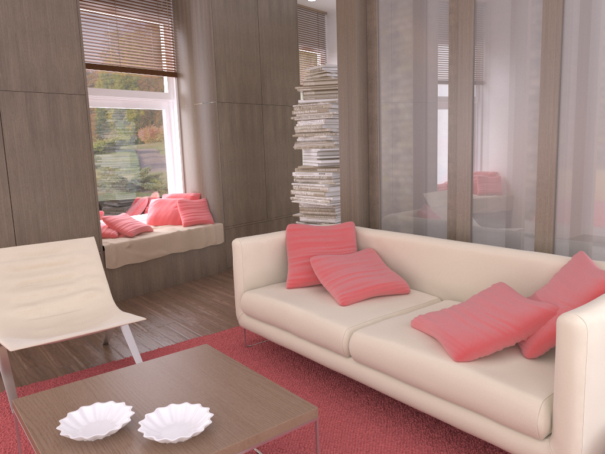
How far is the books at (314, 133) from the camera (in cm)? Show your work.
Opposite edges: (294, 133), (339, 133)
True span ≈ 43.6 cm
Apparent span = 339 - 294 = 45 px
Focal length ≈ 520 px
Depth = focal length × true span / apparent span = 520 × 43.6 / 45 = 503.8 cm
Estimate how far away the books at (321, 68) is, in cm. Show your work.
Opposite edges: (306, 69), (337, 68)
True span ≈ 29.5 cm
Apparent span = √((337 - 306)² + (69 - 68)²) = 31 px
Depth = focal length × true span / apparent span = 520 × 29.5 / 31 = 494.8 cm
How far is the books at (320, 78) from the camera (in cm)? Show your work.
Opposite edges: (305, 78), (337, 77)
True span ≈ 31.4 cm
Apparent span = √((337 - 305)² + (78 - 77)²) = 32 px
Depth = focal length × true span / apparent span = 520 × 31.4 / 32 = 510.2 cm
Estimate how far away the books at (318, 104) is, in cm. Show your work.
Opposite edges: (293, 105), (338, 105)
True span ≈ 43.6 cm
Apparent span = 338 - 293 = 45 px
Depth = focal length × true span / apparent span = 520 × 43.6 / 45 = 503.8 cm
